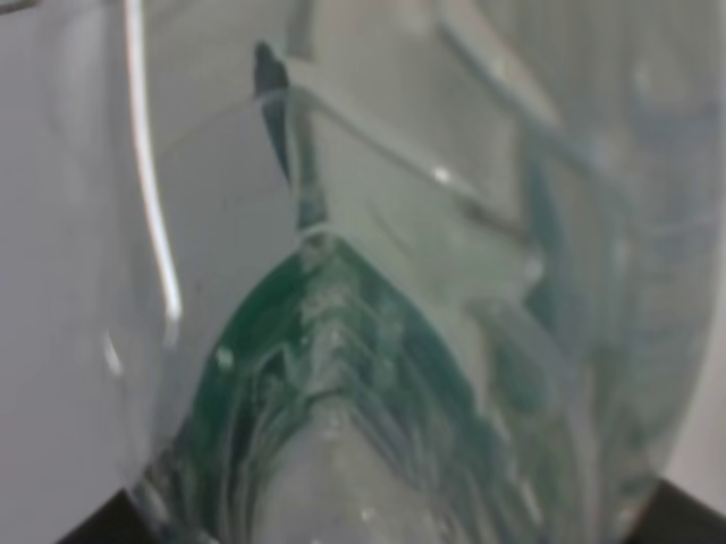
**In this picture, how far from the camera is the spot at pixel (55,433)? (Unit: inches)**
~11.6 inches

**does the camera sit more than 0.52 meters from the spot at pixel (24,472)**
no

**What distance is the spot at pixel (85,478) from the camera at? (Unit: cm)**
~29.1 centimeters

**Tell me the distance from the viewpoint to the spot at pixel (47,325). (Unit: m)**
~0.298 meters

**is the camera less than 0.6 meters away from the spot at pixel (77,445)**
yes

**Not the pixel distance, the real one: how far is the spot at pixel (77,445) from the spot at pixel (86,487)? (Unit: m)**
~0.018 meters

